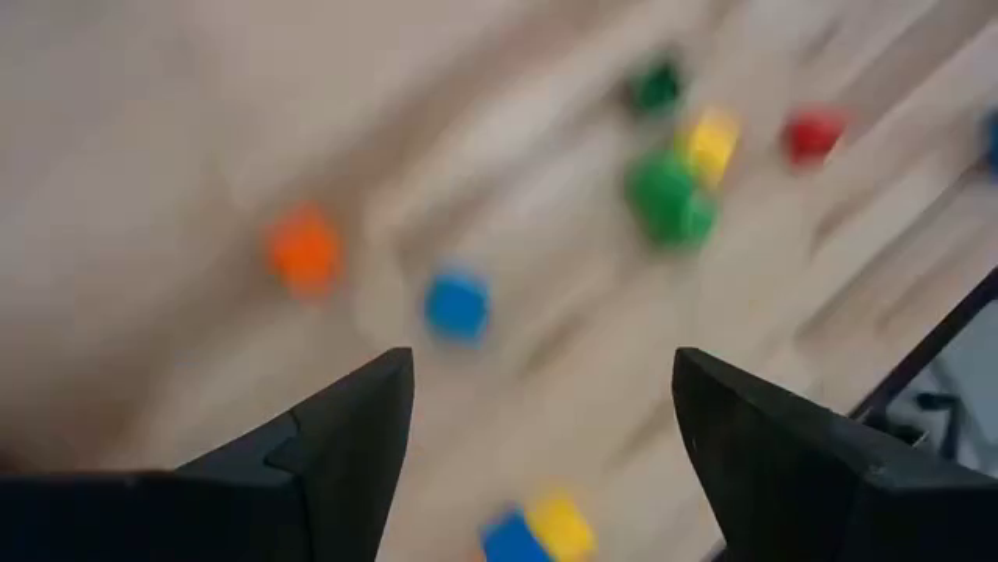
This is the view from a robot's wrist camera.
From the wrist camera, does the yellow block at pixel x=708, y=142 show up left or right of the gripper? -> right
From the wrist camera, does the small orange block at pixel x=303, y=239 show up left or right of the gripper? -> left
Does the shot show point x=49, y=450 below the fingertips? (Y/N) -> Y
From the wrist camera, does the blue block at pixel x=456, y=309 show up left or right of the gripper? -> left
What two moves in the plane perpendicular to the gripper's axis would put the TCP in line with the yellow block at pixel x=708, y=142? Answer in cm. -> 11.7 cm right, 3.2 cm up
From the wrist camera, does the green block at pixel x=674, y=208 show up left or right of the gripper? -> right
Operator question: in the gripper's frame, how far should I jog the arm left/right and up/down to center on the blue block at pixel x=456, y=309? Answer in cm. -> 3.8 cm left, 5.9 cm down
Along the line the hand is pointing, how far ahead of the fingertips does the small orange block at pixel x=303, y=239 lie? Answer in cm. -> 17.5 cm
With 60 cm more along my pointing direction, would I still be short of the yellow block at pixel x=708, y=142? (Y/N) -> N
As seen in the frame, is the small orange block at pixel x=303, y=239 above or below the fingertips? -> above
